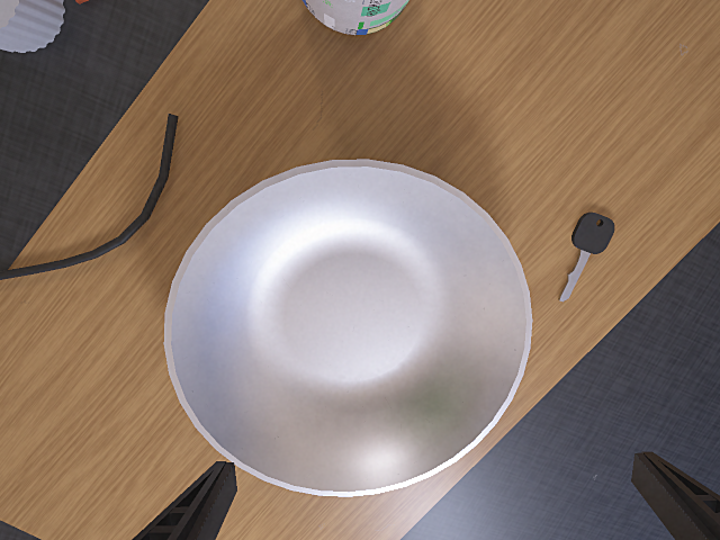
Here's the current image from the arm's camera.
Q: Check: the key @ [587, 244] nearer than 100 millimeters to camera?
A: No.
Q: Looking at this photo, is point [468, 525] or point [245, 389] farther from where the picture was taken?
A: Point [468, 525].
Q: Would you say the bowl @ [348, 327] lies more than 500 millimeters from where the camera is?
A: No.
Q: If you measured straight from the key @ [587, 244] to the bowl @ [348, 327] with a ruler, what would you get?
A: 137 millimeters.
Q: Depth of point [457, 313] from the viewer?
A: 240 millimeters.
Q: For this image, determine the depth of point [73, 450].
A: 259 millimeters.
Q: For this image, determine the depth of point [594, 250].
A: 240 millimeters.
